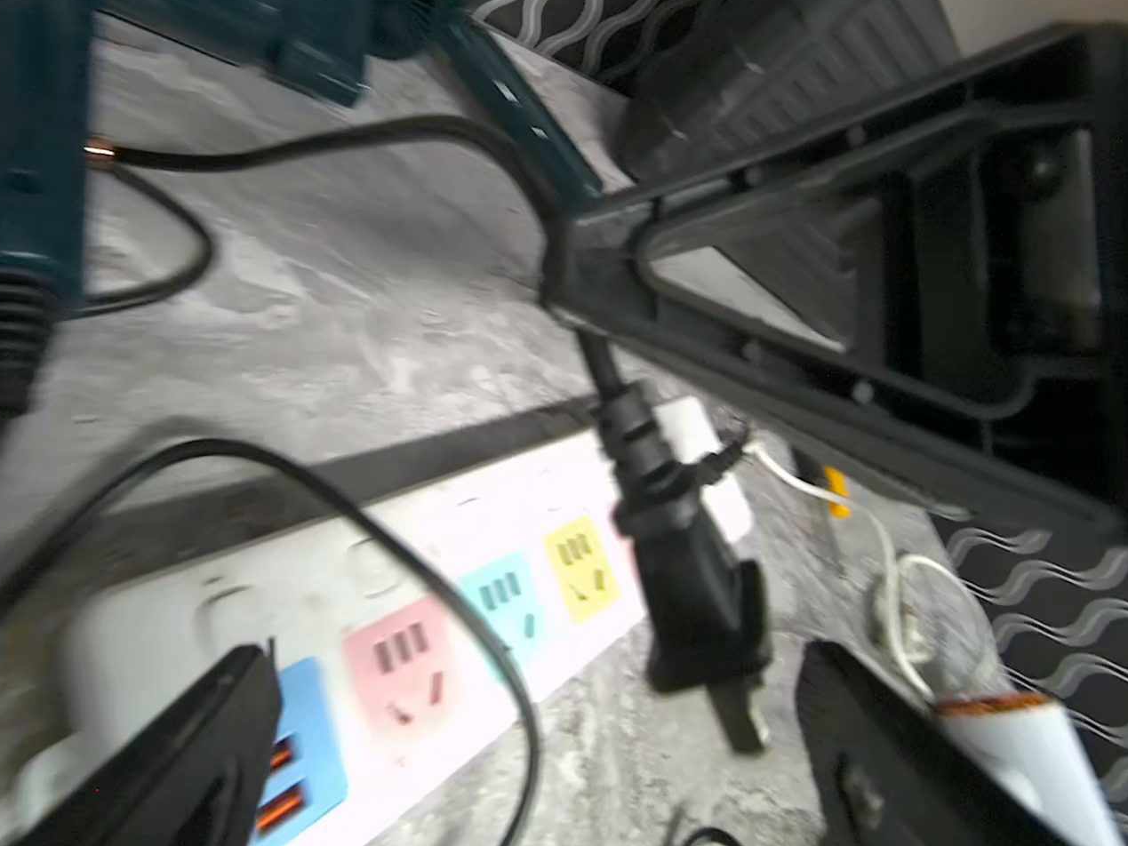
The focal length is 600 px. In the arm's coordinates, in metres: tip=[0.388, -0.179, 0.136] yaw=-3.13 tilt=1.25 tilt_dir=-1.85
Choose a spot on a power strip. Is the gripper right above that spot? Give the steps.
Power strip: at (397, 706)
Where the gripper would land: (298, 743)
Error right in the picture: about 0.027 m
Error up in the picture: about 0.010 m
Picture right, in the arm's axes = (cos(yaw), sin(yaw)) = (cos(-3.13), sin(-3.13)) = (-1.000, -0.012)
Picture up, in the arm's axes = (-sin(yaw), cos(yaw)) = (0.012, -1.000)
Move = error right * picture right + error up * picture up = 0.027 * (-1.000, -0.012) + 0.010 * (0.012, -1.000) = (-0.027, -0.010) m
New position = tip + move = (0.388, -0.179) + (-0.027, -0.010) = (0.361, -0.189) m
Length of the move = sqrt((-0.027)^2 + (-0.010)^2) = 0.029 m
Lined up (within 0.02 m)? 0.029 >= 0.02, so no
